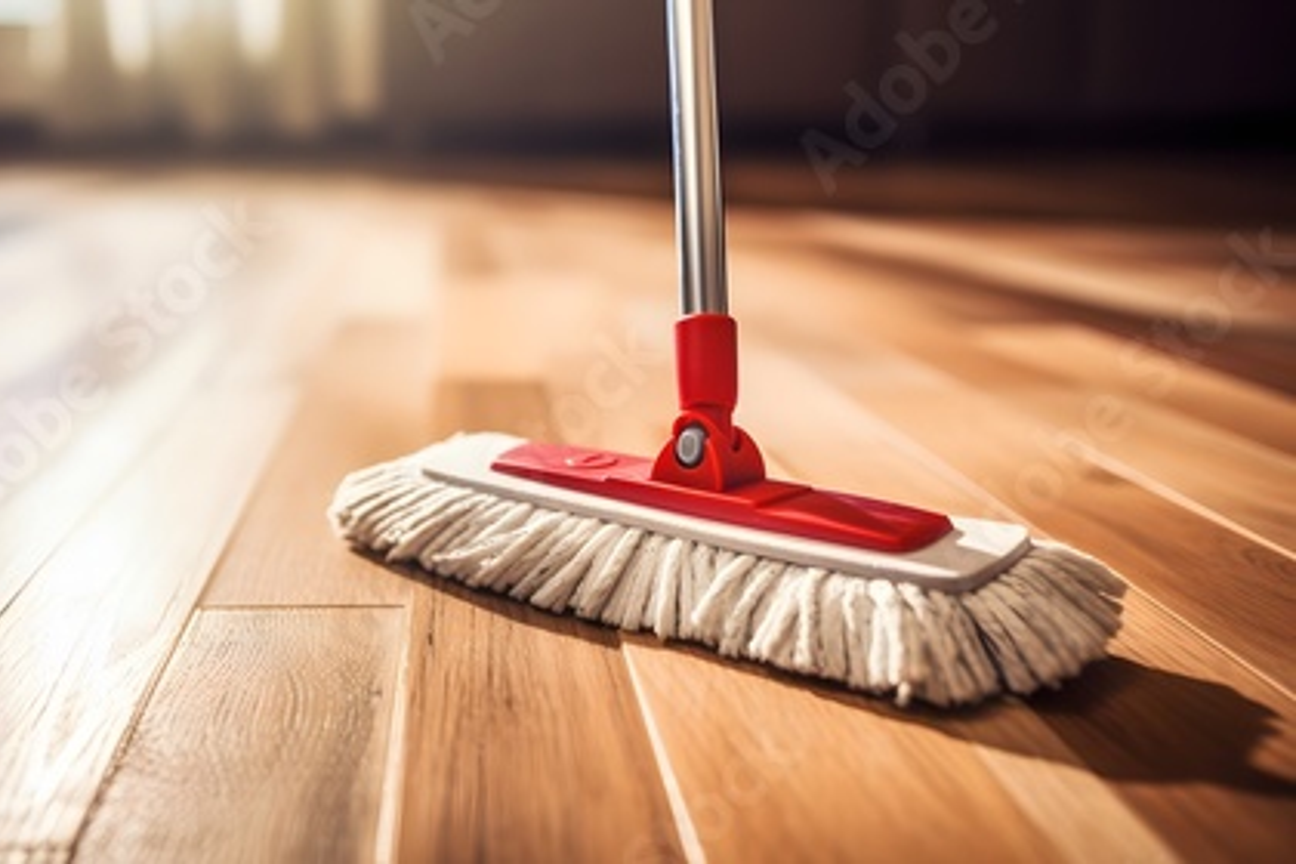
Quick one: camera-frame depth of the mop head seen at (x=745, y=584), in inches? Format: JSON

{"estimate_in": 56.2}

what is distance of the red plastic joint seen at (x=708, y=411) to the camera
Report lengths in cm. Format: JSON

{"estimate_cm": 150.6}

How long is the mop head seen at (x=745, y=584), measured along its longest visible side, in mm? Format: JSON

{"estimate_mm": 411}

